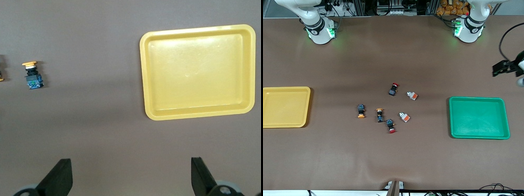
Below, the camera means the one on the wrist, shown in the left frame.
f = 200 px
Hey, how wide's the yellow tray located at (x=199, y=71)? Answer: 33.5 cm
